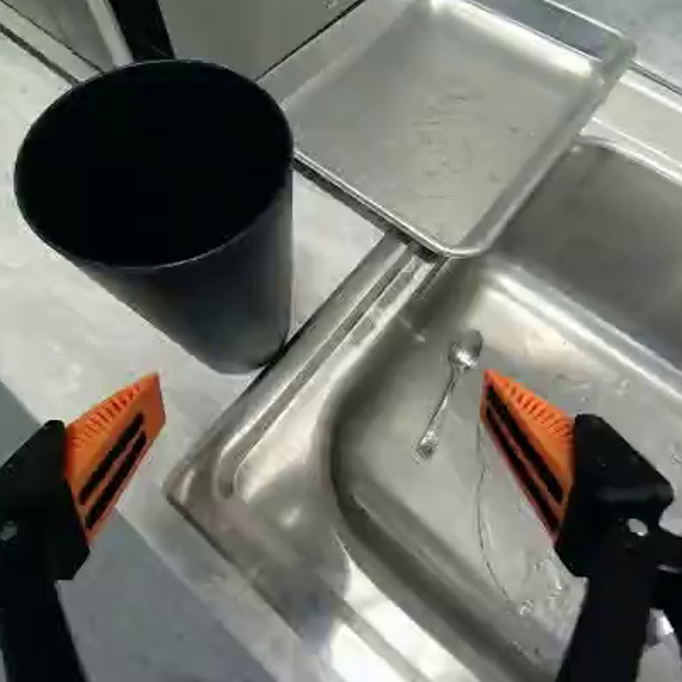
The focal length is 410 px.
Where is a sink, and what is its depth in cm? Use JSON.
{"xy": [271, 429], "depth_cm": 26.0}
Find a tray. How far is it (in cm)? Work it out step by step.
Position in the image: (439, 104)
Endpoints: (346, 17), (550, 167)
Apparent span = √((550 - 346)² + (167 - 17)²) = 253 px
True span ≈ 23.6 cm
Distance = focal length · true span / apparent span = 410 · 23.6 / 253 = 38.2 cm
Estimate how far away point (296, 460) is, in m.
0.251
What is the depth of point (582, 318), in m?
0.486
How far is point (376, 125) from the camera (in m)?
0.357
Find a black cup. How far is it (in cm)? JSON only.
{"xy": [210, 276], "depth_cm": 12.7}
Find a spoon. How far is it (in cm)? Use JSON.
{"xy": [443, 402], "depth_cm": 47.0}
